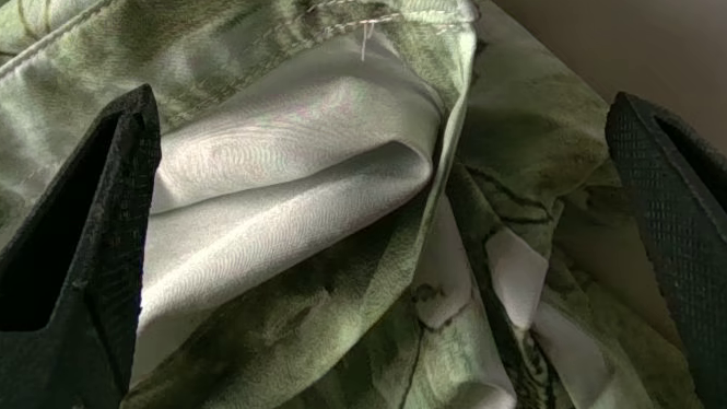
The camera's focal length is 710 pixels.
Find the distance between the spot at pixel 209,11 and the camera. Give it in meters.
0.128 metres
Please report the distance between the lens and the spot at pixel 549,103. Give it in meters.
0.135 metres
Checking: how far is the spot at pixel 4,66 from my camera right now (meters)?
0.139 metres
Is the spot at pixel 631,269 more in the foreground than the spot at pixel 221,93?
No
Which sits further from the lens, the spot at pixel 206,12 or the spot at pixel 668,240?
The spot at pixel 206,12
